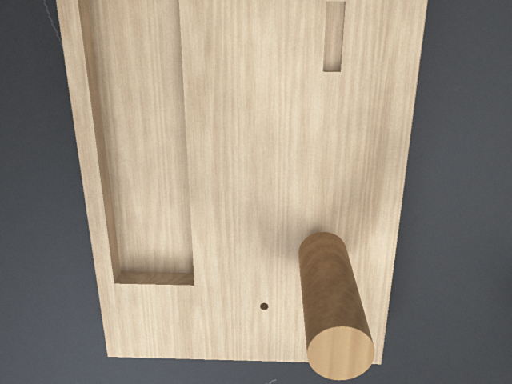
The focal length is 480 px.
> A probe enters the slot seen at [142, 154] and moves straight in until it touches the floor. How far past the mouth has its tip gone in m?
0.01 m
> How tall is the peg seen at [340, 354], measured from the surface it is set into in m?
0.07 m
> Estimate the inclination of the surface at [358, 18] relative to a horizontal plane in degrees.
0 degrees
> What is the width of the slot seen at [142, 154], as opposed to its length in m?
0.04 m
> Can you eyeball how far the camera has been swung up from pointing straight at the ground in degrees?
22 degrees
